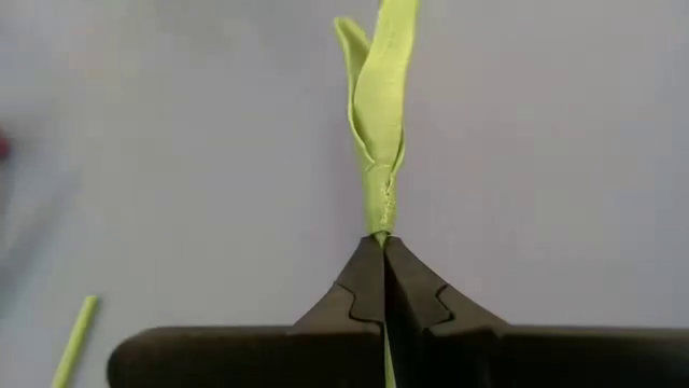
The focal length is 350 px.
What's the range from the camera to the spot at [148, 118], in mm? Close to 229 mm.
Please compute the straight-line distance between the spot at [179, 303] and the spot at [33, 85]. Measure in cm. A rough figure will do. Estimated: 23 cm.
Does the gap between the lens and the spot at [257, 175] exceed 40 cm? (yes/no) no
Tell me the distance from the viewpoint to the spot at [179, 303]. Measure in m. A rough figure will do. It's roughly 0.16 m from the lens.
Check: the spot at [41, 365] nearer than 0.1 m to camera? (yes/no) no
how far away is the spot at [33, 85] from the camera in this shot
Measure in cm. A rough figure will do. About 26 cm from the camera.
